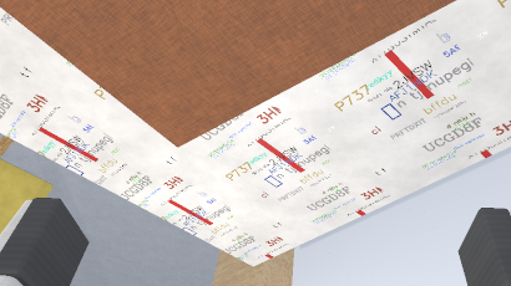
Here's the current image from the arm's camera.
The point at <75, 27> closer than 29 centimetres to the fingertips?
No.
